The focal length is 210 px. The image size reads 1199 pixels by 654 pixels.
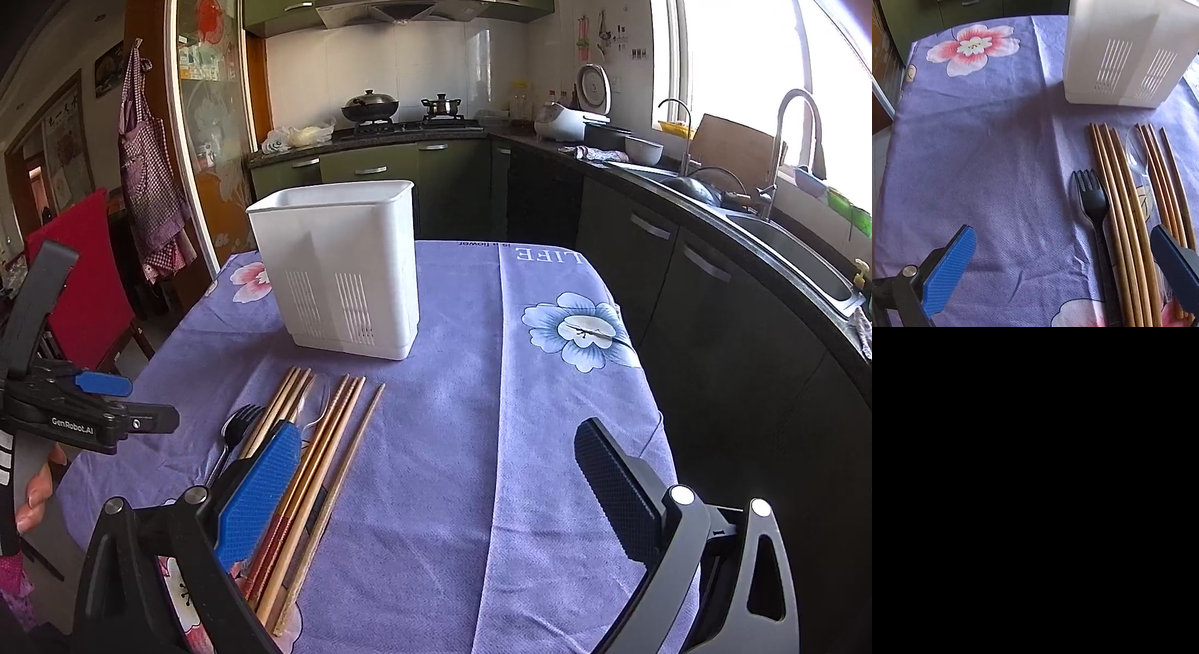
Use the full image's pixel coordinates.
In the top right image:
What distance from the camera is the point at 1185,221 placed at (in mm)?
171

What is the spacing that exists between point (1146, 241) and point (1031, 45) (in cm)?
31.7

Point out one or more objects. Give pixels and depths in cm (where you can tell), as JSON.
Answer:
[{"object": "purple flowered tablecloth", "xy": [983, 163], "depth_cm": 20.5}, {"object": "white slotted utensil holder", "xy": [1136, 38], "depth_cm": 14.7}, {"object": "black plastic fork", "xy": [1095, 211], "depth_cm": 17.3}, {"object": "clear plastic spoon", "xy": [1138, 157]}]

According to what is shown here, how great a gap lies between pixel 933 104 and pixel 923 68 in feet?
0.342

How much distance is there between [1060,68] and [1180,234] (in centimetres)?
25.5

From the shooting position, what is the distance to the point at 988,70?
27.2 cm

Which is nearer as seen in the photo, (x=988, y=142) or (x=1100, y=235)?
(x=1100, y=235)

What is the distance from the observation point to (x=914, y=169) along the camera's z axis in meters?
0.204

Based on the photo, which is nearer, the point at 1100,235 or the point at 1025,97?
the point at 1100,235

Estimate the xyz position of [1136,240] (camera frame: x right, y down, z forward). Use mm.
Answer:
(89, 70, 163)

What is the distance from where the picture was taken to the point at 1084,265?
0.523ft

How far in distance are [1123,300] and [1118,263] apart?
0.036m

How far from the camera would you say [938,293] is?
0.069 metres

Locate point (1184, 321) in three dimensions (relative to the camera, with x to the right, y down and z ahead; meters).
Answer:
(0.141, 0.158, 0.121)

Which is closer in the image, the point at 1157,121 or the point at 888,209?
the point at 888,209

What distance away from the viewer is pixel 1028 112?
234 millimetres

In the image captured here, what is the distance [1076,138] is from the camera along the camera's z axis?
21.7 centimetres

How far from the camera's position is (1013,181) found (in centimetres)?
19.7
